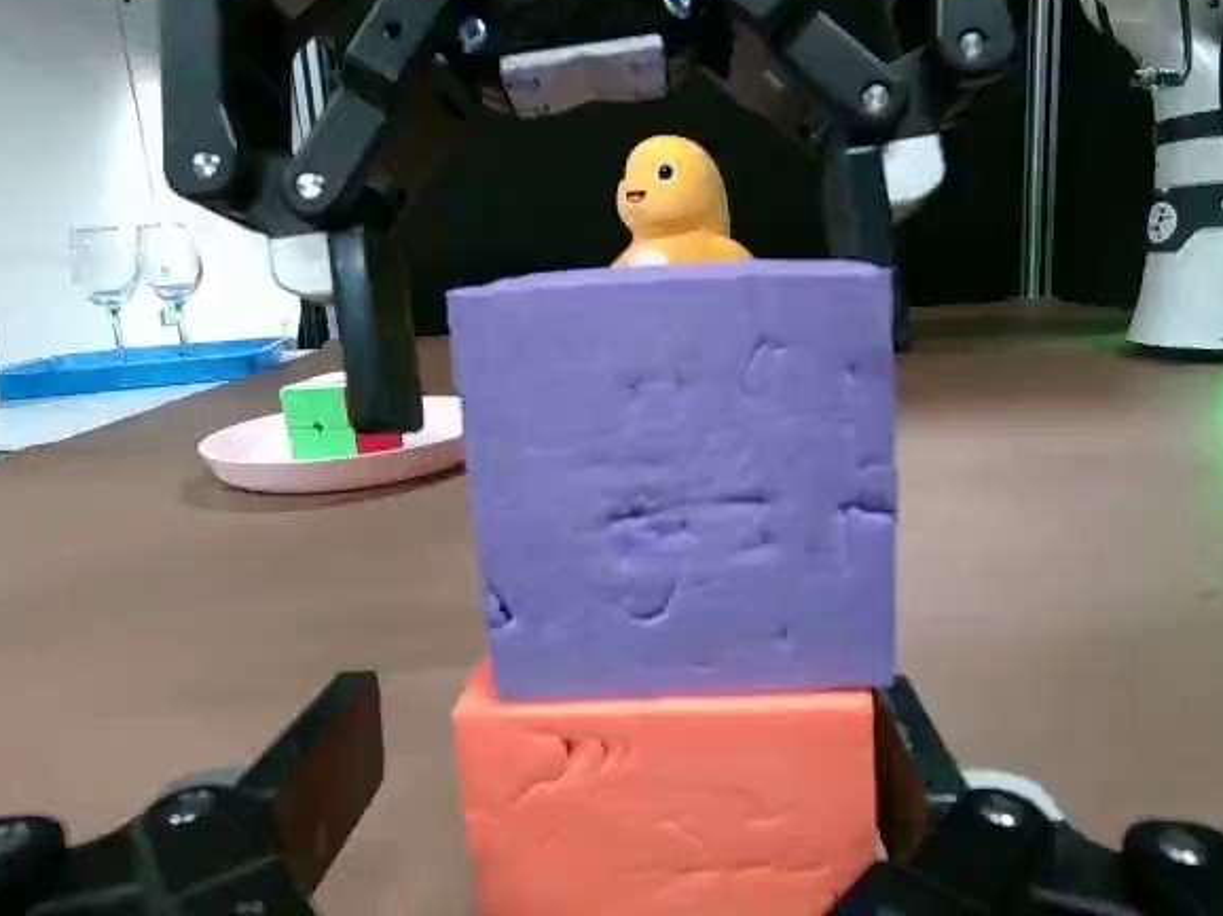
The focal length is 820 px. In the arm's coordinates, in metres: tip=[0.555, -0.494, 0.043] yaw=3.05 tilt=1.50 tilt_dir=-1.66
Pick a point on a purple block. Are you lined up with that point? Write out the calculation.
Purple block: pixel (680, 428)
Spot straight below the gripper: (647, 883)
Error right in the picture ≈ 0.014 m
Error up in the picture ≈ -0.034 m (as if seen from straight overhead; perspective puts the point's pixel above the landing spot)
Picture right, in the arm's axes = (cos(yaw), sin(yaw)) = (cos(3.05), sin(3.05)) = (-0.996, 0.091)
Picture up, in the arm's axes = (-sin(yaw), cos(yaw)) = (-0.091, -0.996)
Move = error right · picture right + error up · picture up = 0.014 · (-0.996, 0.091) + (-0.034) · (-0.091, -0.996) = (-0.011, 0.035) m
Target = tip + move = (0.555, -0.494) + (-0.011, 0.035) = (0.544, -0.459) m
Length of the move = √((-0.011)² + 0.035²) = 0.037 m
Lined up (within 0.02 m)? 0.037 ≥ 0.02, so no
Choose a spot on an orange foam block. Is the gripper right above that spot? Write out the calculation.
Orange foam block: pixel (671, 804)
Spot straight below the gripper: (647, 883)
Error right in the picture ≈ 0.010 m
Error up in the picture ≈ -0.038 m (as if seen from straight overhead; perspective puts the point's pixel above the landing spot)
Picture right, in the arm's axes = (cos(yaw), sin(yaw)) = (cos(3.05), sin(3.05)) = (-0.996, 0.091)
Picture up, in the arm's axes = (-sin(yaw), cos(yaw)) = (-0.091, -0.996)
Move = error right · picture right + error up · picture up = 0.010 · (-0.996, 0.091) + (-0.038) · (-0.091, -0.996) = (-0.007, 0.039) m
Target = tip + move = (0.555, -0.494) + (-0.007, 0.039) = (0.548, -0.455) m
Length of the move = √((-0.007)² + 0.039²) = 0.040 m
Lined up (within 0.02 m)? 0.040 ≥ 0.02, so no
